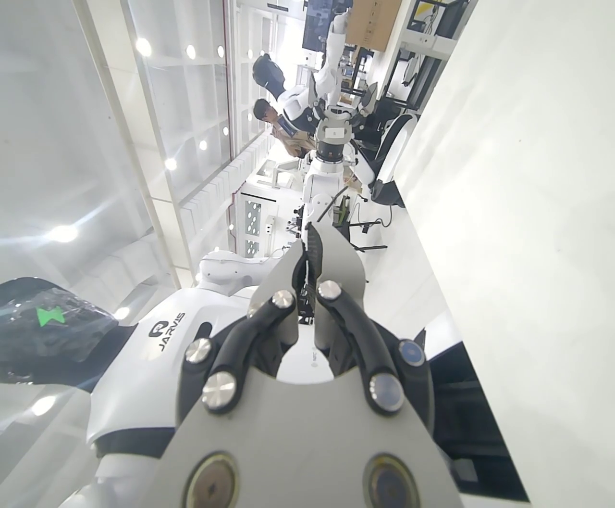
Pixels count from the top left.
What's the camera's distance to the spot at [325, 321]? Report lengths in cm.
Approx. 8.5 cm

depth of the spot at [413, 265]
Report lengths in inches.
Approx. 58.1 in

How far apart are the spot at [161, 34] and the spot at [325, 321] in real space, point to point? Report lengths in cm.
Approx. 473.5 cm

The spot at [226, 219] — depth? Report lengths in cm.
Approx. 510.8 cm

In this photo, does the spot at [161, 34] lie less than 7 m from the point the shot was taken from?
Yes

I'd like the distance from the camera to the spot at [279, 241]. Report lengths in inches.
Approx. 217.7 in

